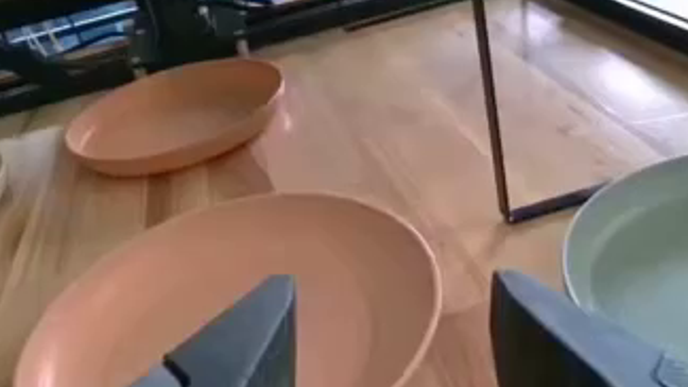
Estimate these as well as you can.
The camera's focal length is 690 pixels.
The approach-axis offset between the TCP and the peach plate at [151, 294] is 238 mm.
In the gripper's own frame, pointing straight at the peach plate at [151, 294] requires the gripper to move down.
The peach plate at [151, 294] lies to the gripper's left.
